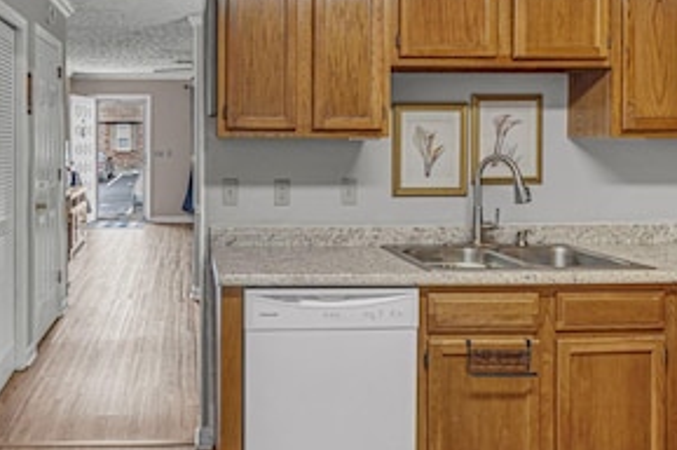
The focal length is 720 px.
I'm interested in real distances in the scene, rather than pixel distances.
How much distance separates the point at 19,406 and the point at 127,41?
15.1 feet

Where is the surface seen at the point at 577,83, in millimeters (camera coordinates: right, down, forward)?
(1014, -627, 3321)

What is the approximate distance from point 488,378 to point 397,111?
1172mm

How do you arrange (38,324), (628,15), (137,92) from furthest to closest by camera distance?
(137,92)
(38,324)
(628,15)

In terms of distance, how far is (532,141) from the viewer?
133 inches

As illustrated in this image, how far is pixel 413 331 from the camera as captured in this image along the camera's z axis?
266 cm

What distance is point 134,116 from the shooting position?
45.3 feet

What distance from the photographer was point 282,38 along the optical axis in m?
2.76

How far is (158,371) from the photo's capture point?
14.2 ft

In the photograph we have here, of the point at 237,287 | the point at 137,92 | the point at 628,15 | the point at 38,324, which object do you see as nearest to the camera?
the point at 237,287

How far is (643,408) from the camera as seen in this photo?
2871 mm

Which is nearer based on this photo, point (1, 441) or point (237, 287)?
point (237, 287)

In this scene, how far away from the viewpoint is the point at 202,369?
3.31 metres

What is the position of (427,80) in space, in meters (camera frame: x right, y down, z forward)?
(0.37, -0.64, 3.24)

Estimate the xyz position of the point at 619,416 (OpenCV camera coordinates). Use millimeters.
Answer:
(976, 670, 2859)

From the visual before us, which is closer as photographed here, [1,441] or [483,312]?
[483,312]

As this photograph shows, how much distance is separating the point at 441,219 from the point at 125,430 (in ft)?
5.88

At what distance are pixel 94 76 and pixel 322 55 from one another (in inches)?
368

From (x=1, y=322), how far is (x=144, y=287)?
297 centimetres

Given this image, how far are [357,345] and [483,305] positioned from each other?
472 mm

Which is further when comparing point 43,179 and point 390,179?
point 43,179

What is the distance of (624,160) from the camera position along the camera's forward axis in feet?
11.4

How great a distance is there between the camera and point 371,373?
8.67 ft
